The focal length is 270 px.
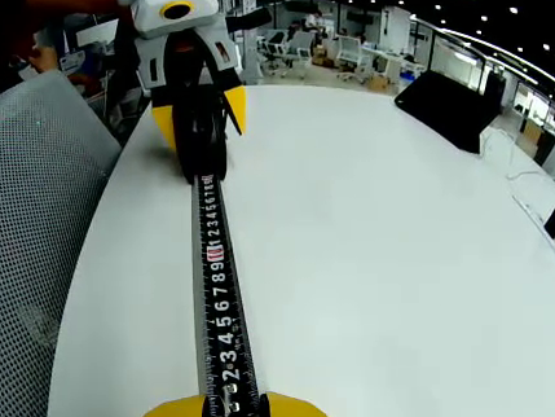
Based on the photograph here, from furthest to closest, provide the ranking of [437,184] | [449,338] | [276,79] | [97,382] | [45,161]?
[276,79] > [437,184] > [45,161] > [449,338] > [97,382]

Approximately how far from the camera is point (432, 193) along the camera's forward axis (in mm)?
282

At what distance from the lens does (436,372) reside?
0.128 metres

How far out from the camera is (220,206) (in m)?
0.212

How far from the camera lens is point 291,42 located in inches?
145.90

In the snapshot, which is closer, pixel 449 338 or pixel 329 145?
pixel 449 338

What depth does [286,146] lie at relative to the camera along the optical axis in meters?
0.321

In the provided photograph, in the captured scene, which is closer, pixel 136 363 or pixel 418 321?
pixel 136 363

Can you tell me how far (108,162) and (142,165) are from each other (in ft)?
0.239

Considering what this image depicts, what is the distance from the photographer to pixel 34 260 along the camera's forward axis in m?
0.151

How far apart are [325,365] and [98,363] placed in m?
0.131

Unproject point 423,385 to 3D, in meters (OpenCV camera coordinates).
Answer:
(0.093, 0.098, 0.122)

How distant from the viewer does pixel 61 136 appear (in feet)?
0.766

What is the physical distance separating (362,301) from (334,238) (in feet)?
0.185

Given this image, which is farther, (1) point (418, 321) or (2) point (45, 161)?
(2) point (45, 161)

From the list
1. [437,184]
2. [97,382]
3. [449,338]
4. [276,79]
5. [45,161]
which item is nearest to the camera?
[97,382]

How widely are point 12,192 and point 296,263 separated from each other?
0.244 metres

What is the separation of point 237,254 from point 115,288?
8.8cm

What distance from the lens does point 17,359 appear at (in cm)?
9.6

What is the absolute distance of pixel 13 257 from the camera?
0.433 ft

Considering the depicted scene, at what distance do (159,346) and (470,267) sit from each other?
0.255m

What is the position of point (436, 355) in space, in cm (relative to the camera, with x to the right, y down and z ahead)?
(10.8, 8.6, 13.7)

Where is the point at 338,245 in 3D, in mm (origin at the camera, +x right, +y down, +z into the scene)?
(46, 27, 202)
